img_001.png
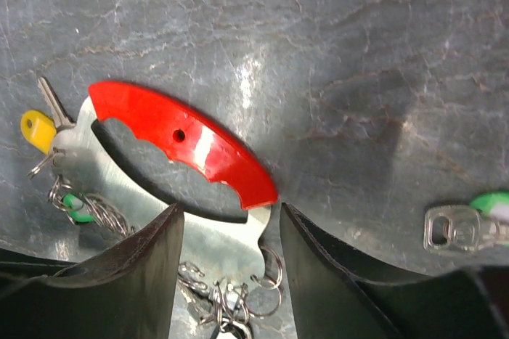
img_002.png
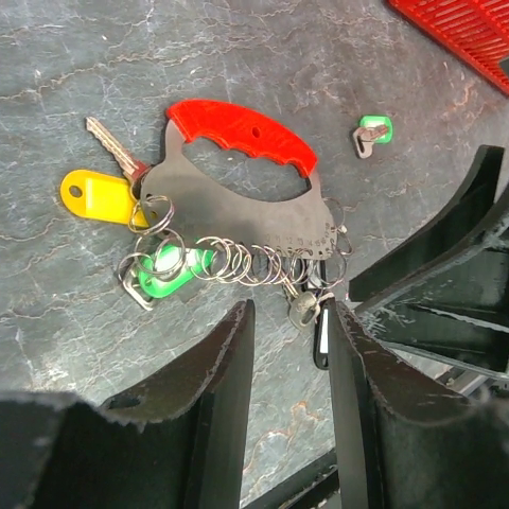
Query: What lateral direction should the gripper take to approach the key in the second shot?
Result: left
